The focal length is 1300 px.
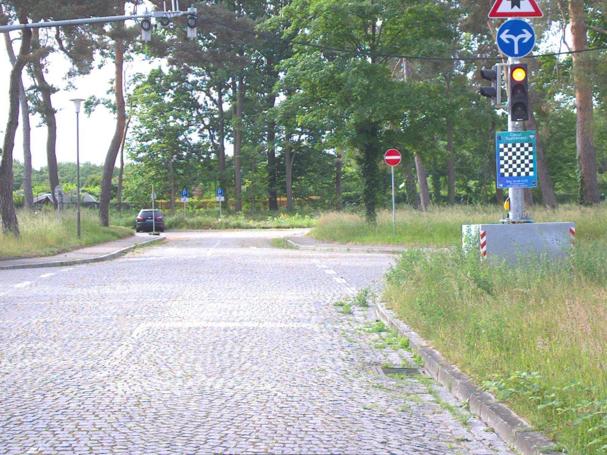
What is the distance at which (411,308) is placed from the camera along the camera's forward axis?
16.4 meters

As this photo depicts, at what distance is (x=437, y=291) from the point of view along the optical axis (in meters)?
16.3

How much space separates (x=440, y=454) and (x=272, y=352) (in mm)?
5224

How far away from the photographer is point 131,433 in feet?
28.0

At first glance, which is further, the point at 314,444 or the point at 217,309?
the point at 217,309

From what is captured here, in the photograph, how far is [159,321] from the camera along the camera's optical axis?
1661 cm

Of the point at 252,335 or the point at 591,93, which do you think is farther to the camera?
the point at 591,93

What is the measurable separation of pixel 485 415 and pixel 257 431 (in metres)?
2.03

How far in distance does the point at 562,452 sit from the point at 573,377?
3.91 feet

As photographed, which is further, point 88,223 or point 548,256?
point 88,223

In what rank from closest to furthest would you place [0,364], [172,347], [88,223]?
1. [0,364]
2. [172,347]
3. [88,223]

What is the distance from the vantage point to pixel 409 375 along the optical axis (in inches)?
488

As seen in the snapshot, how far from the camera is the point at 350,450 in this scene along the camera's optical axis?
8171 millimetres

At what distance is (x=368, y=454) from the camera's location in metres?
8.10

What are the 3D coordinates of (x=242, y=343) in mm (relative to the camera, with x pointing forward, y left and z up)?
(14221, 666, -1265)

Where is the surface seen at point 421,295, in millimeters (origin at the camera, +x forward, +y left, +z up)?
(17345, -1569, -900)

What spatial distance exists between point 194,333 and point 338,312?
3868mm

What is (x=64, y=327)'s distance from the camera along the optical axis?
16.2 meters

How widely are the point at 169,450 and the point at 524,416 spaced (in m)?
2.73

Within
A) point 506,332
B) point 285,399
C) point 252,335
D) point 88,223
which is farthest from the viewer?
point 88,223

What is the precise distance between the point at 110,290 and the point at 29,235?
68.1ft

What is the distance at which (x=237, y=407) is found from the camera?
9.80 m

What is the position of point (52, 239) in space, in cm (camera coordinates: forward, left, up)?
(4219, 818, -39)
